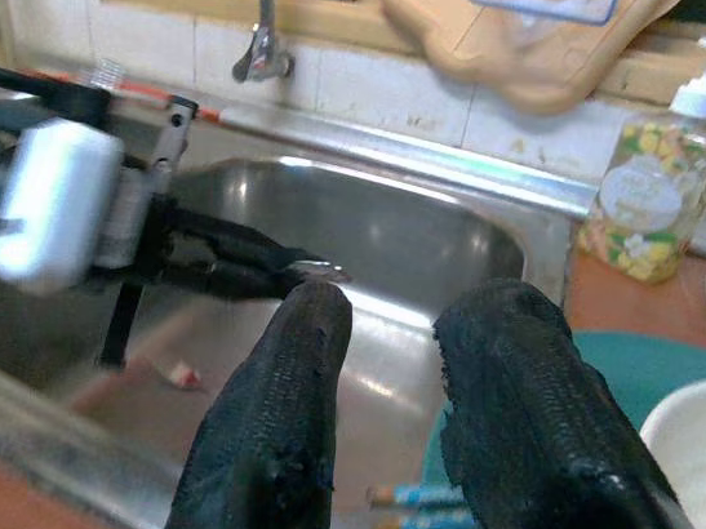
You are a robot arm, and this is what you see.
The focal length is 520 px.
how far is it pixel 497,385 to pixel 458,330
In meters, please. Approximately 0.018 meters
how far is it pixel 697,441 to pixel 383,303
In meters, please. Approximately 0.397 meters
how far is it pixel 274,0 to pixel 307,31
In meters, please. Approximately 0.057 meters
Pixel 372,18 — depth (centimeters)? Approximately 57.4 centimeters
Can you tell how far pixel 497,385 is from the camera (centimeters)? Approximately 7.3 centimeters
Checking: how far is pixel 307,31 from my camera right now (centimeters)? Approximately 61.0 centimeters
